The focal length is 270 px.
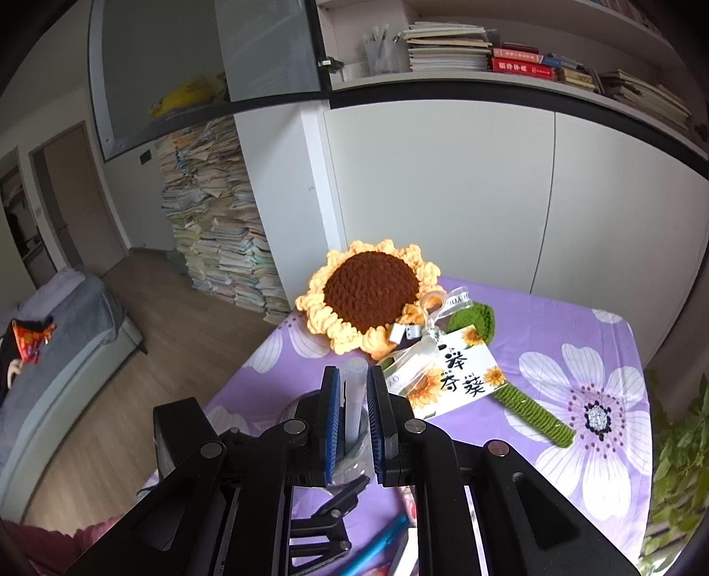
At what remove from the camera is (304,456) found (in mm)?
72

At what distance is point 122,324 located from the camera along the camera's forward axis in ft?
3.323

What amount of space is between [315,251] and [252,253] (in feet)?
1.455

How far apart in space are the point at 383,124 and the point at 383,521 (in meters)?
0.685

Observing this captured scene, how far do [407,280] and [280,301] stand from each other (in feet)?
2.888

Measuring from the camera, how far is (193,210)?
108.9 cm

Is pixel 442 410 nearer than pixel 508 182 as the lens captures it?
Yes

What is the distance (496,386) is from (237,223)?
1.058m

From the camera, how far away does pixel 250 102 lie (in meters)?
0.365

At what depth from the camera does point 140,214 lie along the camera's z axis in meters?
2.168

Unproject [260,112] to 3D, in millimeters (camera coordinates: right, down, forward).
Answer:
(-235, -487, 545)

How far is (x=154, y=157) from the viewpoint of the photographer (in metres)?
1.518

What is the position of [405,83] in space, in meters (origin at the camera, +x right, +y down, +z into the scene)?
(0.115, -0.477, 0.446)

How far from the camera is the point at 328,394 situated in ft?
0.319

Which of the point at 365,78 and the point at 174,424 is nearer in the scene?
the point at 174,424

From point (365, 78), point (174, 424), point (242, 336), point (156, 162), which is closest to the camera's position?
point (174, 424)

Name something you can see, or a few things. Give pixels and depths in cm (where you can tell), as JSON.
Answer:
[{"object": "translucent white pen", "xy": [354, 408]}, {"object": "printed card", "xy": [451, 377], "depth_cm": 28.1}]

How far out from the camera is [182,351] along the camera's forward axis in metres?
1.171
